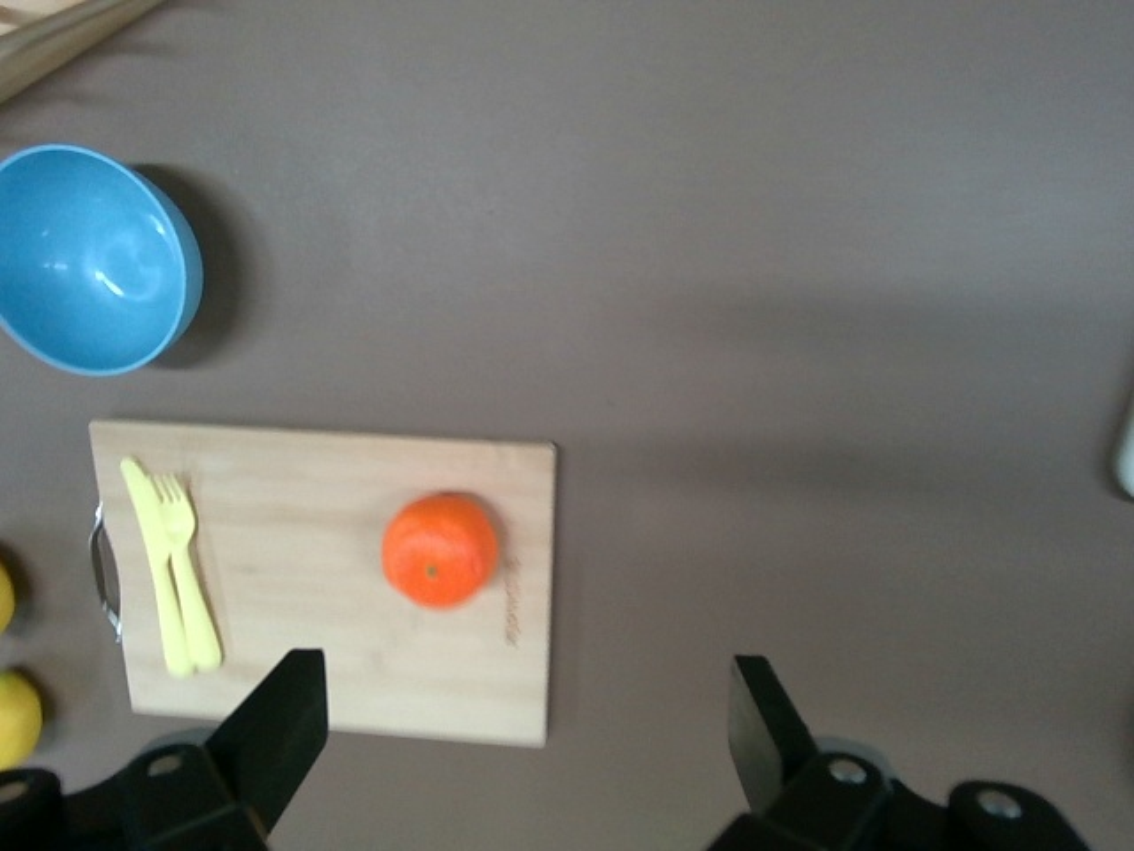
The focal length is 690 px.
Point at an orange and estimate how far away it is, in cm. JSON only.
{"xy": [438, 541], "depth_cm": 43.4}
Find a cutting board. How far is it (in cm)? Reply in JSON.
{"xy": [296, 506], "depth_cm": 49.0}
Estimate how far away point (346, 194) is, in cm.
44.4
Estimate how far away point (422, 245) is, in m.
0.450
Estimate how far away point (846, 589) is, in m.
0.498
